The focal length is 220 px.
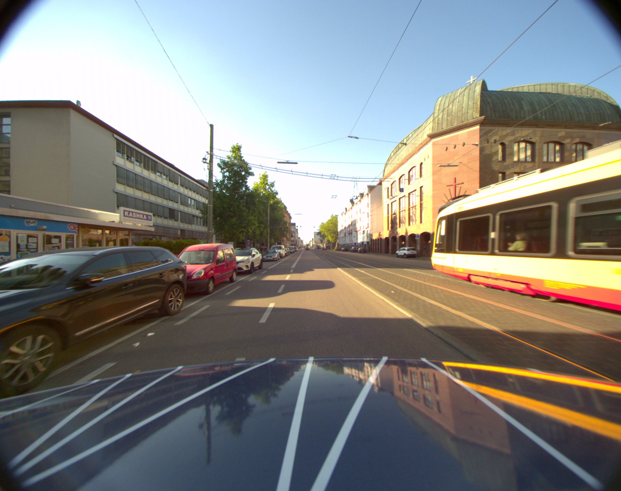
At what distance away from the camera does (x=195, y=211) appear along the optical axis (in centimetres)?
4571

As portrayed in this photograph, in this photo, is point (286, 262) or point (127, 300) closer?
point (127, 300)

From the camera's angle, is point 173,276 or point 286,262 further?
point 286,262

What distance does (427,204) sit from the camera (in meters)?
30.3

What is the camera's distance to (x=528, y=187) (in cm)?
561

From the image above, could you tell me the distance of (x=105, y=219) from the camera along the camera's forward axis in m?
15.1

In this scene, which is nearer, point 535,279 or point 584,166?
point 584,166

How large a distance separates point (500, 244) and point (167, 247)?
2501cm

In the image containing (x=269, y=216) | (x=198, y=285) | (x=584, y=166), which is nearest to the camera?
(x=584, y=166)

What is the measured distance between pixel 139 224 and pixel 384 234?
137 feet

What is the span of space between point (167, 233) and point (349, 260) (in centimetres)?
3121

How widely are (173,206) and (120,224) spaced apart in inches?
1044

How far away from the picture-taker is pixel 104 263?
149 inches

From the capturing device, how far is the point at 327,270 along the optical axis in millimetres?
14356

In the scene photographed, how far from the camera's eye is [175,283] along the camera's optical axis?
5323mm

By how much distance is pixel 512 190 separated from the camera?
6.08m

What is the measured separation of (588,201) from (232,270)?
10.8 metres

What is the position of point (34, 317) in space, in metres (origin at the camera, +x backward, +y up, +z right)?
(-2.61, -0.83, -3.32)

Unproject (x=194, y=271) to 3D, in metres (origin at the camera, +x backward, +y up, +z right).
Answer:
(-7.33, -0.80, -3.93)

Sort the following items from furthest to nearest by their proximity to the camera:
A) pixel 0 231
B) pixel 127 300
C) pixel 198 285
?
1. pixel 0 231
2. pixel 198 285
3. pixel 127 300

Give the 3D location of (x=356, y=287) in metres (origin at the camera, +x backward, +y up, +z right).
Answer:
(-8.50, -1.52, 1.74)

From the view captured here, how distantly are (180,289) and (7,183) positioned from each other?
33.3 meters

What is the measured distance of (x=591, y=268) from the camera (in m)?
4.32
